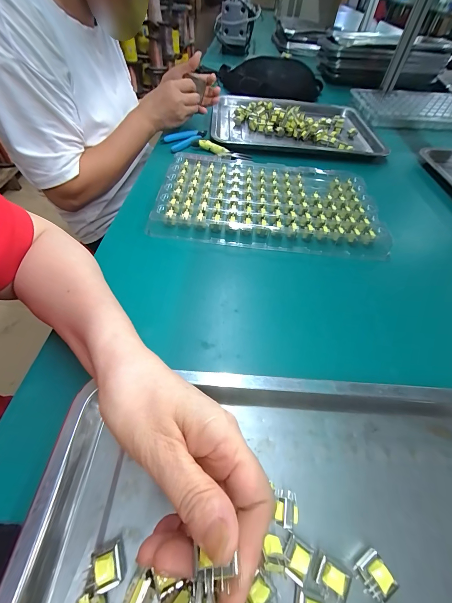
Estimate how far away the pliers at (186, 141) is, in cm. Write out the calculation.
Edges: (162, 142), (205, 133)
Actual size parallel to the image plane ~ 9.4 cm
Apparent size = sqrt((205 - 162)**2 + (142 - 133)**2) = 44 px
Focal length ~ 260 px
Distance from the camera = focal length * actual size / apparent size = 260 * 9.4 / 44 = 55.5 cm
